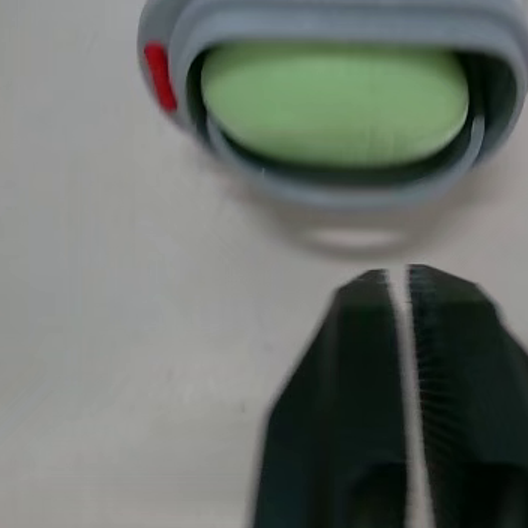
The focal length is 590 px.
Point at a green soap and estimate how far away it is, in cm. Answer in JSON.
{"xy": [321, 105], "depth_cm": 10.2}
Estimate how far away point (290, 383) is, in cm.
7.3
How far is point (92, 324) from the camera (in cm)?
12.5
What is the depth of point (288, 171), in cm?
11.2
